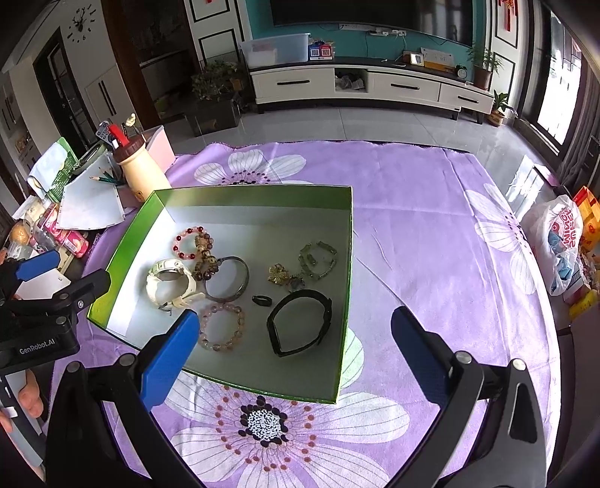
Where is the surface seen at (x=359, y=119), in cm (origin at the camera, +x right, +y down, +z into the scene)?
(43.7, -87.2, 140.6)

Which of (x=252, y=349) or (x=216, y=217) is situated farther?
(x=216, y=217)

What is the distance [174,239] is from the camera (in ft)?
1.030

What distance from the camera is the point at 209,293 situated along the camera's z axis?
0.255 m

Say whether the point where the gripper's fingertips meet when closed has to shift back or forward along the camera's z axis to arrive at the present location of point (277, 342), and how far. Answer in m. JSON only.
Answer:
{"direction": "forward", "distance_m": 0.076}

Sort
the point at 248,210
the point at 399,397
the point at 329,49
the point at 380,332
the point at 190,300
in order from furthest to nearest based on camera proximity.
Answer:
the point at 329,49
the point at 248,210
the point at 190,300
the point at 380,332
the point at 399,397

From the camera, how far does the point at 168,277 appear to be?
0.259 metres

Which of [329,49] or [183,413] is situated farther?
[329,49]

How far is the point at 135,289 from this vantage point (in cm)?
25.6

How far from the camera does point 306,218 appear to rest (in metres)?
0.282

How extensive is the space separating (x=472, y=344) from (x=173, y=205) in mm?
429

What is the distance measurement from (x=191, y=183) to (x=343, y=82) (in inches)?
61.04

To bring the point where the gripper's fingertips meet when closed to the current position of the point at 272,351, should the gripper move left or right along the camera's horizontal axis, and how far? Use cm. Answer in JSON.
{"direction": "left", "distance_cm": 2.5}

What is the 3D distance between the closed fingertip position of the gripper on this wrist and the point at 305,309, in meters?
0.111

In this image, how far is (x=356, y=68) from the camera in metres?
1.239

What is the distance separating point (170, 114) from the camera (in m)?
2.048

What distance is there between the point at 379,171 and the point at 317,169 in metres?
0.107

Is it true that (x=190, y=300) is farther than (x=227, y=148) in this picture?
No

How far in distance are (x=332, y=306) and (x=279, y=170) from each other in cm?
25.5

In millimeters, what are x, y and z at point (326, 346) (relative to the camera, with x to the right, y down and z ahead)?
(29, 100, 208)

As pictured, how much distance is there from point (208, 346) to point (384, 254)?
0.228 meters

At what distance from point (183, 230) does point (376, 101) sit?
1.741m

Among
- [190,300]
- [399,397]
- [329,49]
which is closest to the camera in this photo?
[399,397]

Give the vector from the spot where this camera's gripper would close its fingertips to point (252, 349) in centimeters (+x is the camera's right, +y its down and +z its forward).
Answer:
(-4.6, 7.0, 8.4)

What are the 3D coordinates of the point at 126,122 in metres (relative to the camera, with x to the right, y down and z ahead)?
(-0.301, -0.214, 0.281)

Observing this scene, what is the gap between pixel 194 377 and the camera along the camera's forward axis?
19.9 cm

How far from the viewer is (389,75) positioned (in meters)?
1.228
